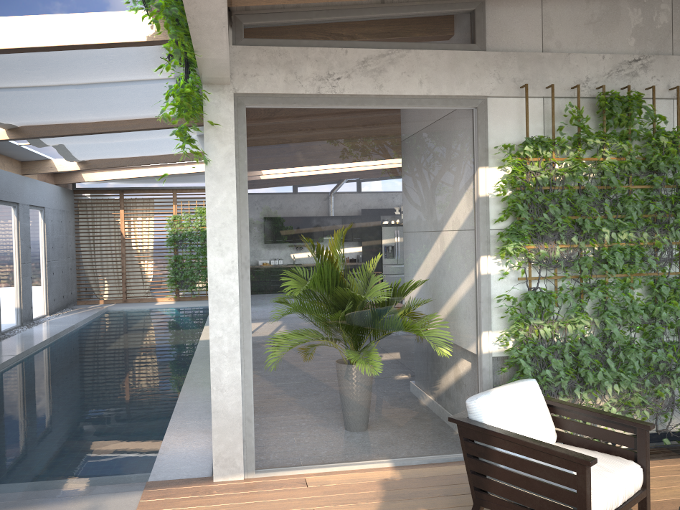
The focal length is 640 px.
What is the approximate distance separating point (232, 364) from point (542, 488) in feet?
7.05

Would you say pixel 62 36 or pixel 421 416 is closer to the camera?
pixel 421 416

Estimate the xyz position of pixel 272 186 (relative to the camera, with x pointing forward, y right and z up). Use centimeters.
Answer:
(443, -47, 48)

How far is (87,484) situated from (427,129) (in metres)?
3.55

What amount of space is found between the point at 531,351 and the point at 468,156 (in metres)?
1.47

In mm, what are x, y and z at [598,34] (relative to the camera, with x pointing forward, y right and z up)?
(4767, 1940, 1653)

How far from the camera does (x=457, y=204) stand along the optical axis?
4.65 meters

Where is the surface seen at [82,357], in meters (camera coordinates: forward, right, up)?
(9.63, -3.89, -1.55)

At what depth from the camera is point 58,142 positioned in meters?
10.5

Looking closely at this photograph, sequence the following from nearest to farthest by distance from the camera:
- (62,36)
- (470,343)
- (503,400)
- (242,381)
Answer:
(503,400), (242,381), (470,343), (62,36)

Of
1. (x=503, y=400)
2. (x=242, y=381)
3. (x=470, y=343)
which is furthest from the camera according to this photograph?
(x=470, y=343)

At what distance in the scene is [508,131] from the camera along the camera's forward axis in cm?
467

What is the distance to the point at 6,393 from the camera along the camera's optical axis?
744 cm

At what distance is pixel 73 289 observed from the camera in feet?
55.0

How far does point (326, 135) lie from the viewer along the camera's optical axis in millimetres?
4479

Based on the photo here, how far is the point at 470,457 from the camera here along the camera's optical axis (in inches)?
136

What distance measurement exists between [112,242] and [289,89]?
14.5m

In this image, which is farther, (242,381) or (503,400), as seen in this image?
(242,381)

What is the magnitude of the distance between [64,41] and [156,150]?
7.45 m

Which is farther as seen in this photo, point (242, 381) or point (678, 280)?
point (678, 280)

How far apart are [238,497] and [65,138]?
8117mm

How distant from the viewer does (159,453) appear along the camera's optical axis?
16.6ft

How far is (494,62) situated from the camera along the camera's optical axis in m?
4.61
